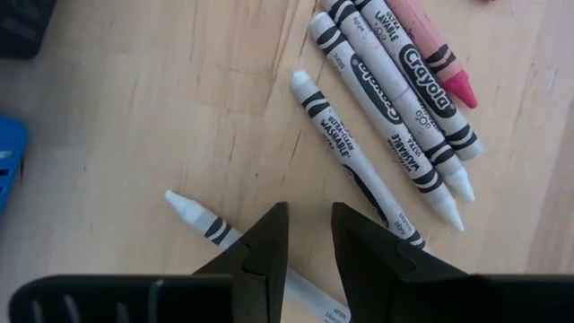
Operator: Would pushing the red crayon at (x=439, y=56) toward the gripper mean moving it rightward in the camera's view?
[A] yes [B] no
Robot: B
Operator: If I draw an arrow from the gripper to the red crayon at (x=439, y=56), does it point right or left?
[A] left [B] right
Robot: B
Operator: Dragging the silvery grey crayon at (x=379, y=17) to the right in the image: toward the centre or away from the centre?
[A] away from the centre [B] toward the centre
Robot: A
